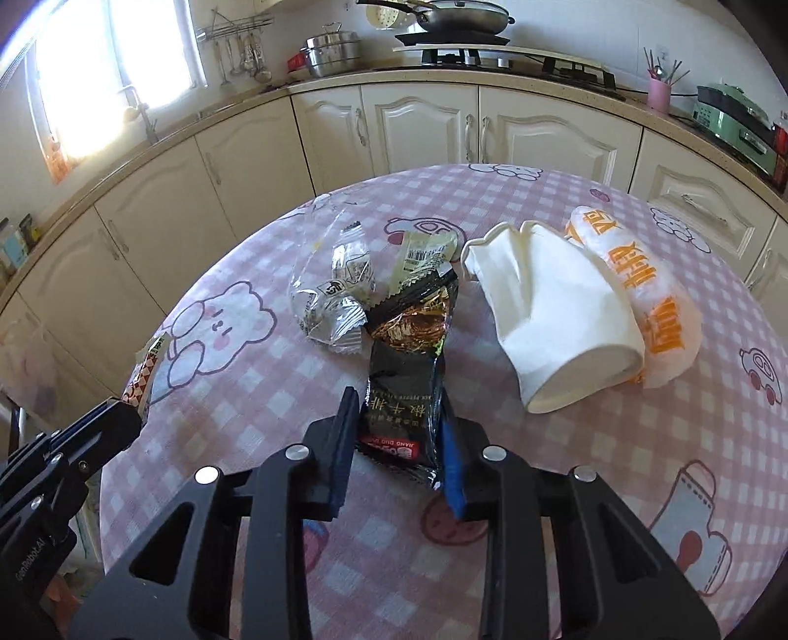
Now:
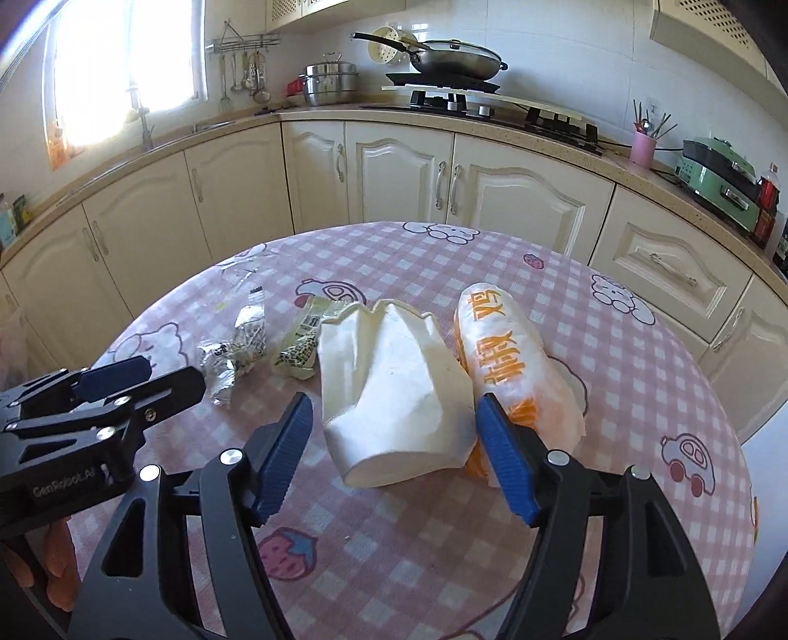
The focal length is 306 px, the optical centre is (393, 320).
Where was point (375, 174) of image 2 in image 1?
[399, 134]
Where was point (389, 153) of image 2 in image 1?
[412, 112]
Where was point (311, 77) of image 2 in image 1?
[312, 49]
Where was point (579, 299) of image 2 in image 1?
[649, 229]
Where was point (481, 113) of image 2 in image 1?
[500, 66]
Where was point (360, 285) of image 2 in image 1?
[452, 219]
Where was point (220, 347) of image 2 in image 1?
[332, 285]
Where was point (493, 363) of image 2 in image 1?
[629, 269]
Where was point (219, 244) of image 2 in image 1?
[243, 224]
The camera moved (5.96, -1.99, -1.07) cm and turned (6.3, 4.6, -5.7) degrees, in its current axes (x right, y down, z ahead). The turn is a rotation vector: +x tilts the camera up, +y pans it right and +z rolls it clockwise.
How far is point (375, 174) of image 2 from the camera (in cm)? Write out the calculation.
In image 1: (399, 134)
Lens distortion: too large to triangulate
Estimated depth: about 88.3 cm
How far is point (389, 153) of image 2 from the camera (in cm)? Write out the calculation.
In image 1: (412, 112)
Lens distortion: too large to triangulate
Estimated depth: about 80.1 cm
